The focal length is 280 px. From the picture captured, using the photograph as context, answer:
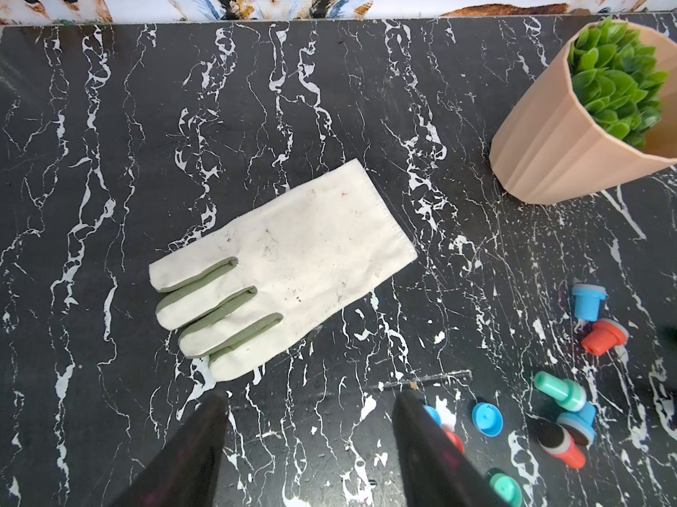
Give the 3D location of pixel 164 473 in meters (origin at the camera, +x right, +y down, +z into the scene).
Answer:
(-0.039, 0.046, 0.060)

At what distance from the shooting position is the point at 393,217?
33.2 centimetres

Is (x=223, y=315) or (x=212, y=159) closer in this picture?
(x=223, y=315)

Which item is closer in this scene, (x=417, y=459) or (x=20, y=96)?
(x=417, y=459)

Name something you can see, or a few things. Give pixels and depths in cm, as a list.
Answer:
- blue cap [486, 419]: 29.3 cm

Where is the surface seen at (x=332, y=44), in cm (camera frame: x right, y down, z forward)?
(-0.9, -26.8, 38.2)

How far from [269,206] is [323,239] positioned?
2.69 inches

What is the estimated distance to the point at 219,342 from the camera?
0.841 feet

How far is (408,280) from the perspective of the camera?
317 mm

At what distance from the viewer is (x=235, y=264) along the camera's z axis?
279 mm

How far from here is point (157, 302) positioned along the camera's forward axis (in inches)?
10.52

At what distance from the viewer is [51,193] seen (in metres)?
0.27

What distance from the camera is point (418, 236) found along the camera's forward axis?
0.33 m

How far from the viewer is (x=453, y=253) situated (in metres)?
0.33

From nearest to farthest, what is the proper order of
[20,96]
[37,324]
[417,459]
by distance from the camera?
[417,459] < [37,324] < [20,96]

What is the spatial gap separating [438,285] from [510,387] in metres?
0.12

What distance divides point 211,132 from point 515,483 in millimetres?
458

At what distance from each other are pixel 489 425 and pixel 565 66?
30.9 cm
